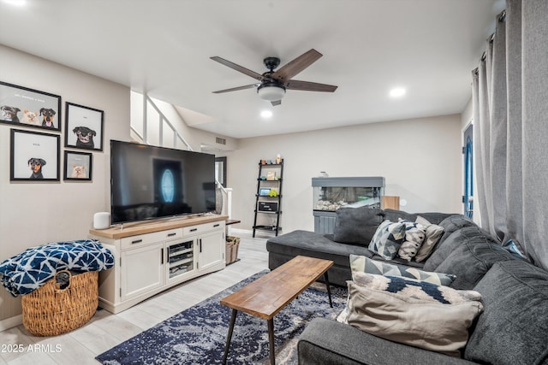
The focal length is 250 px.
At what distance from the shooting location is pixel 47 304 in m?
2.03

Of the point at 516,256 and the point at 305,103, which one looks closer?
the point at 516,256

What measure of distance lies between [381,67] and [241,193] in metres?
4.59

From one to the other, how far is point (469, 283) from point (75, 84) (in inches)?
147

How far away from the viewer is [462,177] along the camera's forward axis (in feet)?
13.2

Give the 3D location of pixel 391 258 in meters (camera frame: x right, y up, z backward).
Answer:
(1.22, -0.79, -2.61)

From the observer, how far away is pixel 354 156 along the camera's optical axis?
505cm

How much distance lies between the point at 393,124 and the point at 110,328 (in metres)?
5.03

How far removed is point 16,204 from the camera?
226 centimetres

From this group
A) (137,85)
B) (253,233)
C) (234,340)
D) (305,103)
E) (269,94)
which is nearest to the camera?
(234,340)

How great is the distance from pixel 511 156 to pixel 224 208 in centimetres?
393

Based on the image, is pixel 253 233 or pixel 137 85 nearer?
pixel 137 85

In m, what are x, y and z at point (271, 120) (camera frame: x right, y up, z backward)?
(-0.04, 1.17, -4.68)

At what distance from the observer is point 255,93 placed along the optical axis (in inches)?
131

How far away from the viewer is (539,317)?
2.62 ft

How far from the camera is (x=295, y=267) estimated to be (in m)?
2.31

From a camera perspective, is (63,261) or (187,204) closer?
(63,261)

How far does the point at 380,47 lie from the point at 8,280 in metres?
3.57

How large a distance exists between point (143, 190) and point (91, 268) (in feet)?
3.15

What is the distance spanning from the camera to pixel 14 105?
2.23m

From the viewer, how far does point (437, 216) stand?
9.69 feet

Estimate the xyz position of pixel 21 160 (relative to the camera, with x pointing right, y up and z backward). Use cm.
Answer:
(-229, 20, -228)

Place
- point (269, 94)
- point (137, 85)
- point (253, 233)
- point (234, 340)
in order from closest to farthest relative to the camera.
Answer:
point (234, 340)
point (269, 94)
point (137, 85)
point (253, 233)
